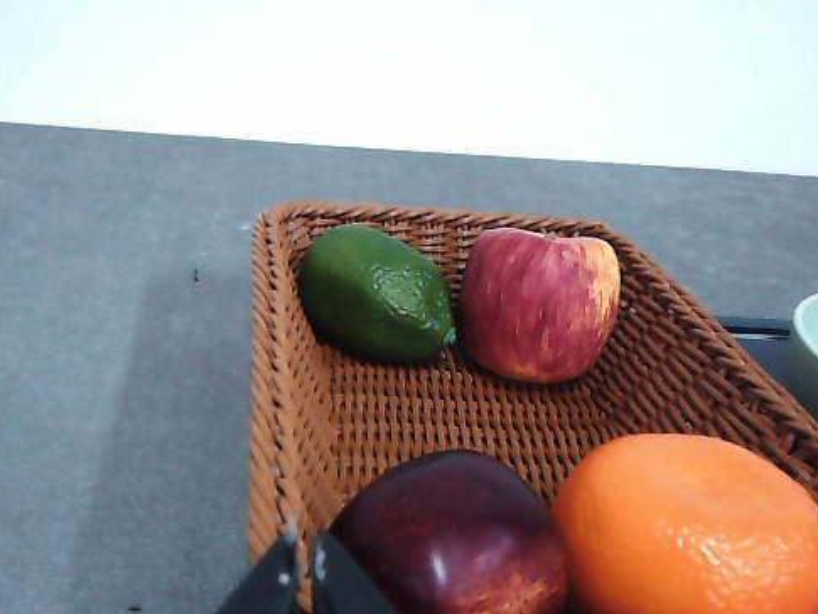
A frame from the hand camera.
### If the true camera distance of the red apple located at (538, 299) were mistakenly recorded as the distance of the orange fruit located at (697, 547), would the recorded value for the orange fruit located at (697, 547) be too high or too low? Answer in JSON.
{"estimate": "too high"}

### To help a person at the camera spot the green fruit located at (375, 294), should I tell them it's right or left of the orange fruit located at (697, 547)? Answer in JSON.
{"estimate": "left"}

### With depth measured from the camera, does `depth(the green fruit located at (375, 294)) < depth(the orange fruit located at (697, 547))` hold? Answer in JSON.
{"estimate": "no"}

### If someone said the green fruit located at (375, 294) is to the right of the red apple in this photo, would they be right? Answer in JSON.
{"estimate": "no"}

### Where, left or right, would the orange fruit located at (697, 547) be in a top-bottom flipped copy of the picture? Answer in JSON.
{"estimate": "right"}

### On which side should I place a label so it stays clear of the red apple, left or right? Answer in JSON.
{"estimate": "left"}

